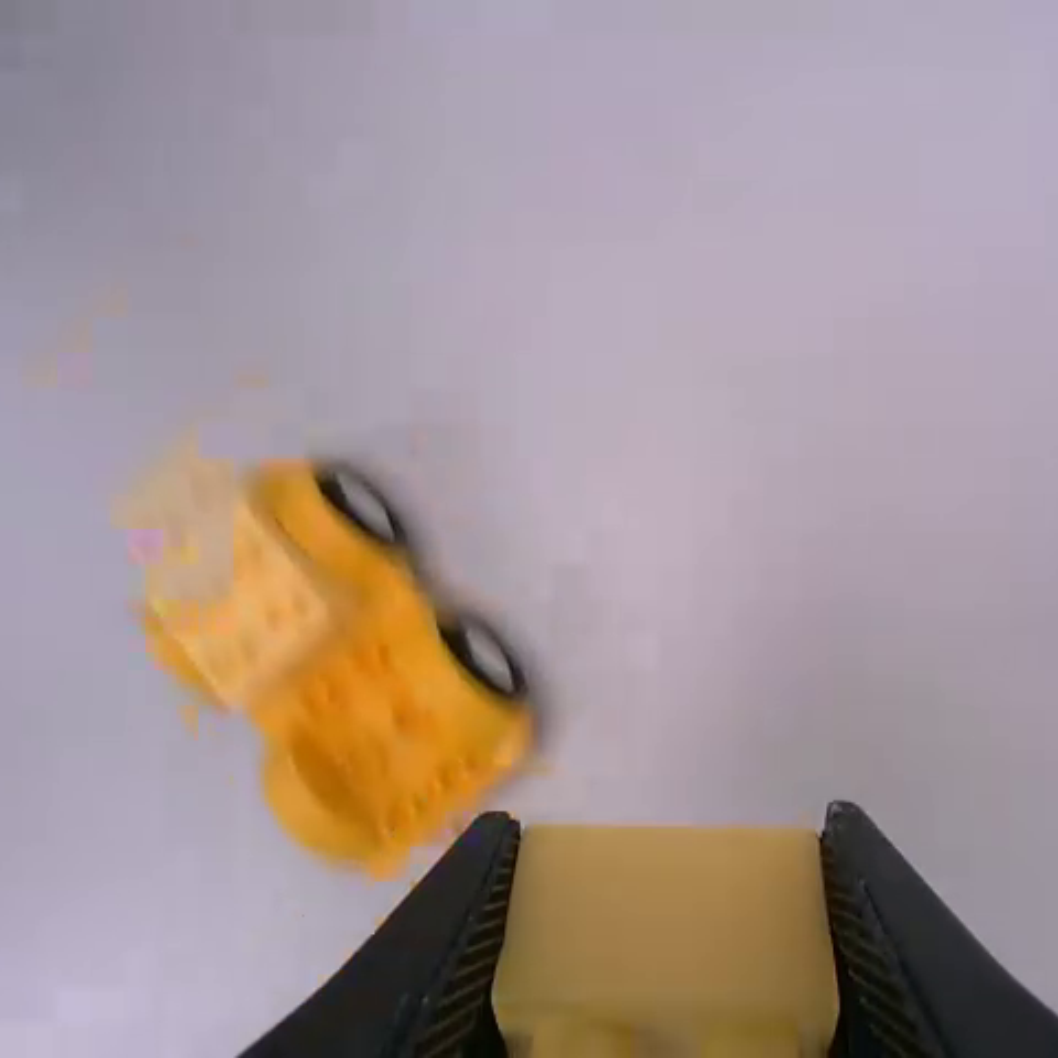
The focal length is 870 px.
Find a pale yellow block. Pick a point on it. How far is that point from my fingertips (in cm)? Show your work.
Where the fingertips would meet: pixel (665, 856), depth ≈ 9.5 cm
Pale yellow block: pixel (679, 937), depth ≈ 8.2 cm
Ahead = object depth − fingertip depth = 8.2 − 9.5 = -1.3 cm
Right of the fingertips ≈ 0.1 cm
Down from the fingertips ≈ 0.3 cm
Distance = √(ahead² + right² + down²) = √((-1.3)² + 0.1² + 0.3²) = 1.3 cm
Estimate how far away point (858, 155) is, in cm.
21.4
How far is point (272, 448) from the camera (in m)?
0.230
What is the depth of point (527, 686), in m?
0.216
